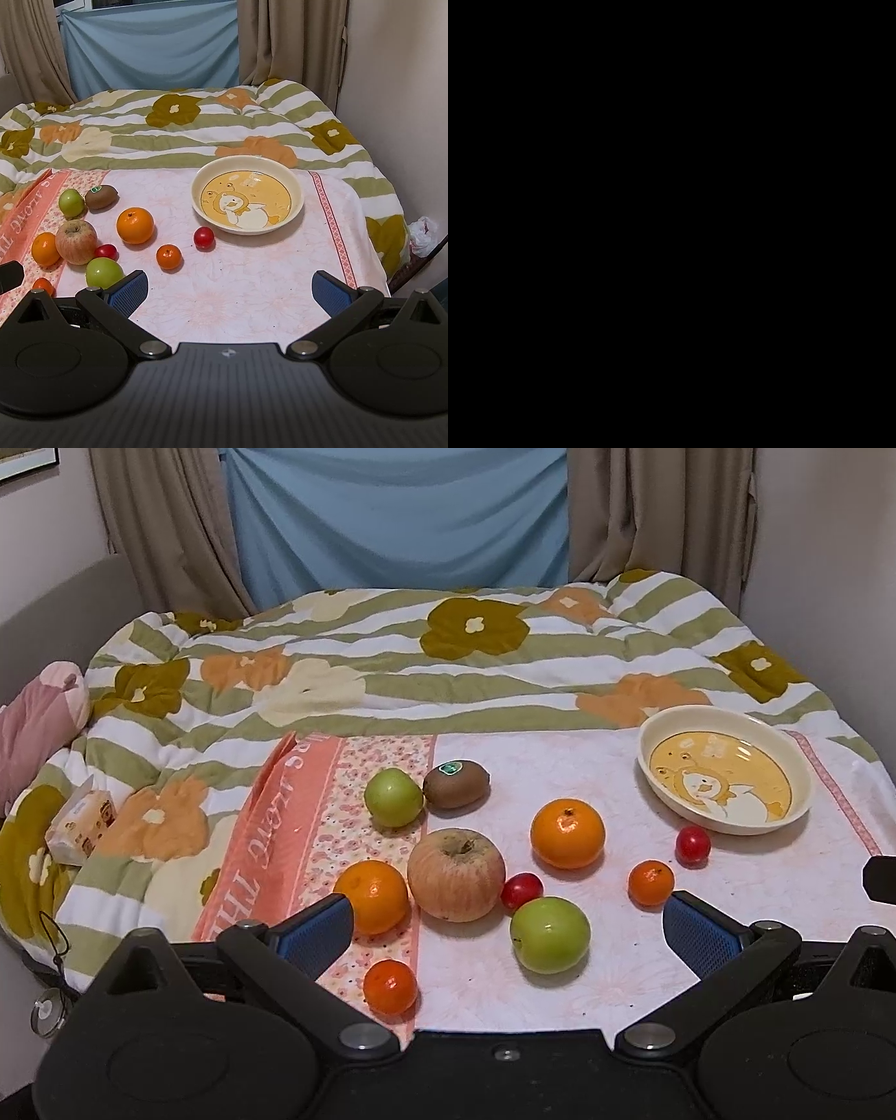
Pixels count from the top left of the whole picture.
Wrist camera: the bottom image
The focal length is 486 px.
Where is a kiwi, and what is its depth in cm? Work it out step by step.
Location: (457, 784)
Opposite edges: (424, 793), (489, 776)
Apparent span = √((489 − 424)² + (793 − 776)²) = 67 px
Physical span ≈ 6.3 cm
Depth = focal length × physical span ÷ apparent span = 486 × 6.3 ÷ 67 = 45.7 cm
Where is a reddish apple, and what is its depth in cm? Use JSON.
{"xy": [457, 873], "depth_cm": 32.4}
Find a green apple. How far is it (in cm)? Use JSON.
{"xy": [550, 934], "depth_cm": 30.7}
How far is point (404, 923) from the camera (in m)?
0.361
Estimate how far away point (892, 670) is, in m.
0.859
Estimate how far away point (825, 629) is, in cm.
107.8
